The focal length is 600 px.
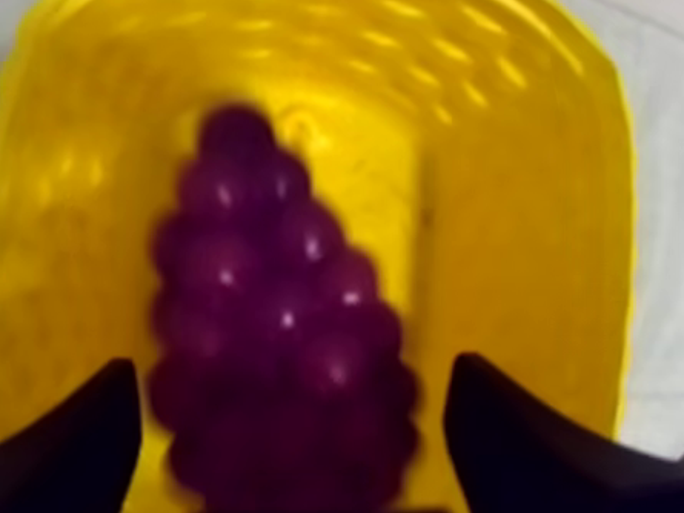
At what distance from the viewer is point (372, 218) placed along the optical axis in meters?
0.27

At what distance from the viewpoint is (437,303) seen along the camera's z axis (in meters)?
0.26

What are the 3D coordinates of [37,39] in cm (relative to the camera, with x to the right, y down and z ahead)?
(-8.4, -6.2, 14.3)

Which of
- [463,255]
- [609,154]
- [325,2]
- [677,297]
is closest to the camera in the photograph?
[609,154]

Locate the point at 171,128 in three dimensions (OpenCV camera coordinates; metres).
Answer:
(-0.073, -0.056, 0.245)

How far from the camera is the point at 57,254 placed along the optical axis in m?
0.18

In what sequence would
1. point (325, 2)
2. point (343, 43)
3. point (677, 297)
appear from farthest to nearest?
point (677, 297) > point (343, 43) > point (325, 2)

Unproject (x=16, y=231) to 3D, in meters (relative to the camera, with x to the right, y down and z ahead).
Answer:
(-0.093, -0.007, 0.152)

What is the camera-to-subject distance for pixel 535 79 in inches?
7.68

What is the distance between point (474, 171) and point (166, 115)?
13.1cm

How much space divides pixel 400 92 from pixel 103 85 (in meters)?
0.12

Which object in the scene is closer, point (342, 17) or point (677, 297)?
point (342, 17)

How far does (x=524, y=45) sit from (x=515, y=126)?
0.04 m

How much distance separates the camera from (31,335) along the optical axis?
16.3cm

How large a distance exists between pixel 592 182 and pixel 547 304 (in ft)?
0.15

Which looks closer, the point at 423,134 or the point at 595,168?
the point at 595,168

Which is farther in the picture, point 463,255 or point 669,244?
point 669,244

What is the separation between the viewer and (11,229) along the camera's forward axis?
0.490ft

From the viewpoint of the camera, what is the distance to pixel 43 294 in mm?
170

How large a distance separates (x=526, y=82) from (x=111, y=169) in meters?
0.16

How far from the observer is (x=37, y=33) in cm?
14.2

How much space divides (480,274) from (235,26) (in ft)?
0.44

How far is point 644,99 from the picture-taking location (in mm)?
300
